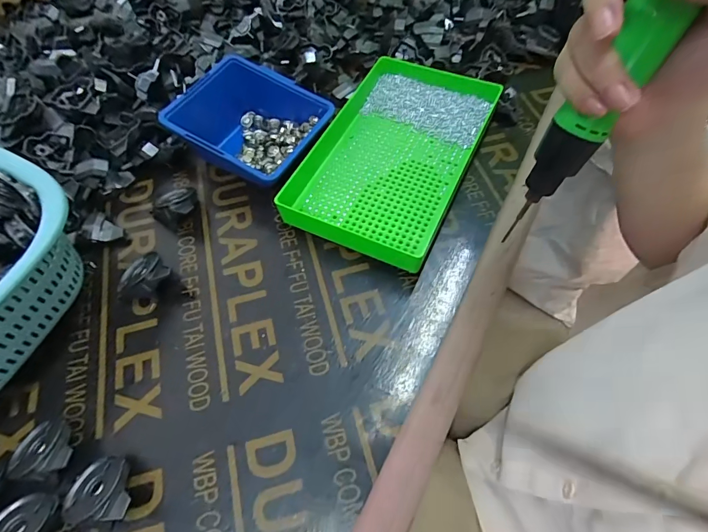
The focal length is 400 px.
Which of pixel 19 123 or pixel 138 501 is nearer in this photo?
pixel 138 501

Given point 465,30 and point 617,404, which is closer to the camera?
point 617,404

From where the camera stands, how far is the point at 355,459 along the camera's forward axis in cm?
29.4

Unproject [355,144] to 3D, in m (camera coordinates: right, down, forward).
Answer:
(0.001, -0.134, 0.441)

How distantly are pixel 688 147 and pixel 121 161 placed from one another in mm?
515

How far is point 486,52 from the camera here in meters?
0.506

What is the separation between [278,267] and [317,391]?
123 mm

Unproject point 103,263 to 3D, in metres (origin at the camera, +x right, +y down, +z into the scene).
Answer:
(-0.245, -0.002, 0.390)

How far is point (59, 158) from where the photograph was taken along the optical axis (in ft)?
1.380

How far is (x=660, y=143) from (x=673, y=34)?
86 mm

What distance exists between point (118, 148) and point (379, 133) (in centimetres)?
27.6

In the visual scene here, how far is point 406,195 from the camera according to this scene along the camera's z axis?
399 millimetres

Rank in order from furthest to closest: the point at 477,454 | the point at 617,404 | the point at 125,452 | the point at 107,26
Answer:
the point at 107,26 → the point at 477,454 → the point at 125,452 → the point at 617,404

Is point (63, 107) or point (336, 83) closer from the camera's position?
point (63, 107)

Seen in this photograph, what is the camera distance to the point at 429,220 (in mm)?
384

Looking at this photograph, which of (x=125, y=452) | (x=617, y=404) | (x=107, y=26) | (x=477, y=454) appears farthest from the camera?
(x=107, y=26)

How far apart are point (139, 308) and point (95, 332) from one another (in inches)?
1.60

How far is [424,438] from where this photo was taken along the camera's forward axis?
0.951 feet

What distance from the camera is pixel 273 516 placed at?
0.277 metres

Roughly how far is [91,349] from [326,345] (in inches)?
8.02

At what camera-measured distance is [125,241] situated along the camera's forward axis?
40.4 centimetres

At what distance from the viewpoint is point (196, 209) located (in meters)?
0.418

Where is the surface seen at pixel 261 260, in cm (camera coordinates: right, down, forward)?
(-8.8, -0.5, 38.2)
